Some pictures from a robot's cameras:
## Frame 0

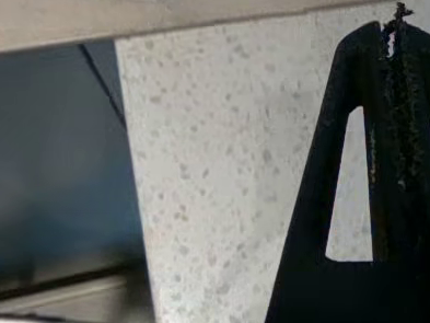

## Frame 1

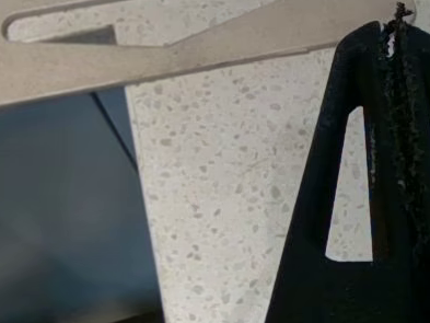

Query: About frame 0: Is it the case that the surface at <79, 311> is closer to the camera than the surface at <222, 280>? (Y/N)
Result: N
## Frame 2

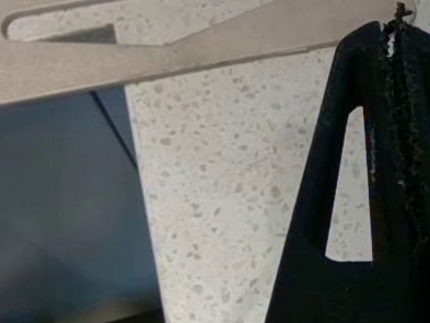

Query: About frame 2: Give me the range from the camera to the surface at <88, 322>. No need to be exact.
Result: 1082 mm
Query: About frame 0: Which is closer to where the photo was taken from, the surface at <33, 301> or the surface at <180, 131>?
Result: the surface at <180, 131>
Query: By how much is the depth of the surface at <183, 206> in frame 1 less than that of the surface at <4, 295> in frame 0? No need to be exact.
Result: 837 mm
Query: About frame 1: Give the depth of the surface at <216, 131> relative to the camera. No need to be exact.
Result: 332 mm
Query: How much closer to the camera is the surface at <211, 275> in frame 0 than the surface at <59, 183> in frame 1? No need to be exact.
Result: 266 mm
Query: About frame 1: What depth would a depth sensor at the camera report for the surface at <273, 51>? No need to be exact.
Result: 340 mm
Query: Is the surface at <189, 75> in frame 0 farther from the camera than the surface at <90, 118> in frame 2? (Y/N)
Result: N
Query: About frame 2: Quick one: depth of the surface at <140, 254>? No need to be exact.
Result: 816 mm
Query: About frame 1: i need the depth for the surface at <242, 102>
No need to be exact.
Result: 335 mm
